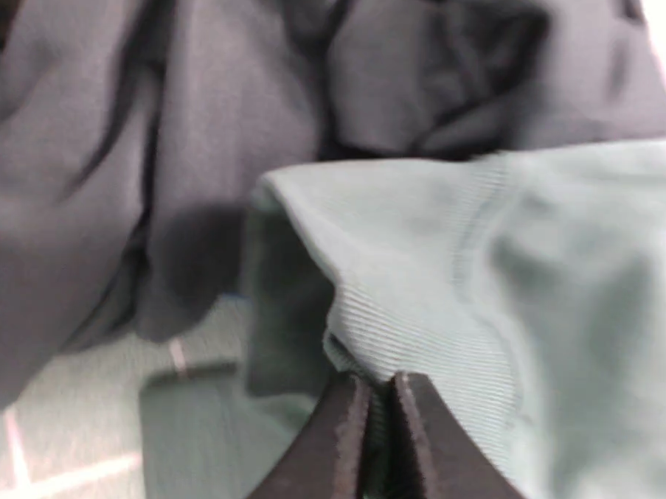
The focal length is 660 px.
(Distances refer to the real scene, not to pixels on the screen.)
The distance separating point (62, 385) and point (425, 416) is roughly 6 inches.
The camera sees point (425, 416) at a depth of 4 inches.
The estimated depth of point (62, 385) from the camera is 8 inches.
